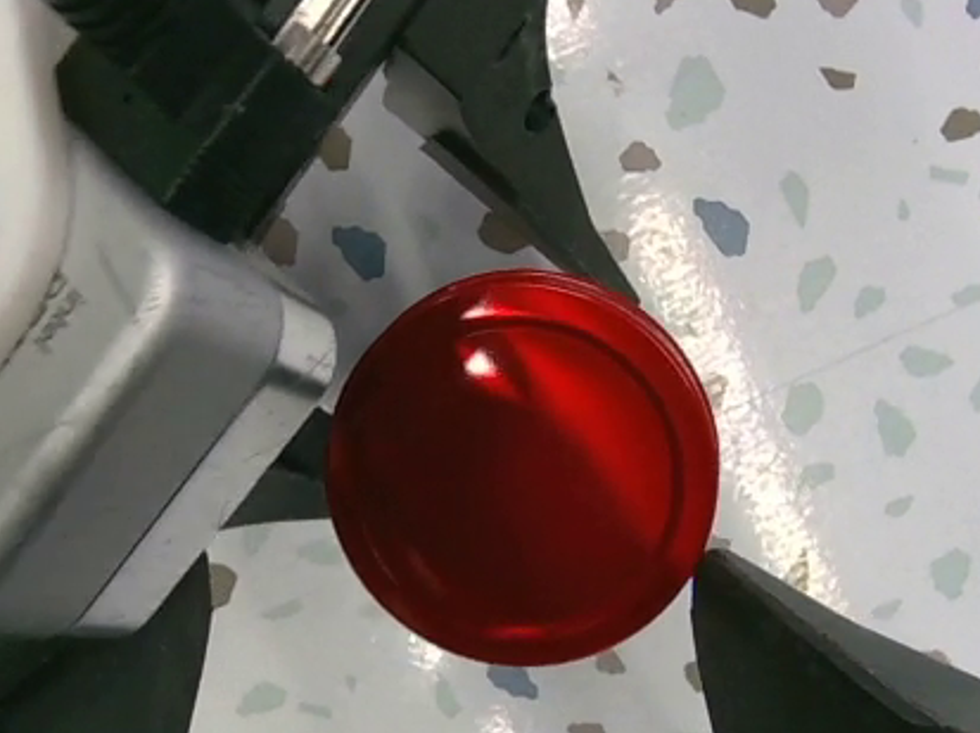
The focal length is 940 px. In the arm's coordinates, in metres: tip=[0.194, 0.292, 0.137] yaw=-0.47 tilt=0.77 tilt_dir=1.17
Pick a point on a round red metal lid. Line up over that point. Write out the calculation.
Round red metal lid: pixel (523, 456)
Where the gripper would land: (448, 566)
Gap right in the picture ≈ 0.012 m
Gap up in the picture ≈ 0.018 m
Picture right, in the arm's axes = (cos(yaw), sin(yaw)) = (cos(-0.47), sin(-0.47)) = (0.892, -0.453)
Picture up, in the arm's axes = (-sin(yaw), cos(yaw)) = (0.453, 0.892)
Move = gap right × picture right + gap up × picture up = 0.012 × (0.892, -0.453) + 0.018 × (0.453, 0.892) = (0.019, 0.011) m
New position = tip + move = (0.194, 0.292) + (0.019, 0.011) = (0.213, 0.303) m
Length of the move = √(0.019² + 0.011²) = 0.022 m
Lined up already (within 0.02 m)? 0.022 ≥ 0.02, so no
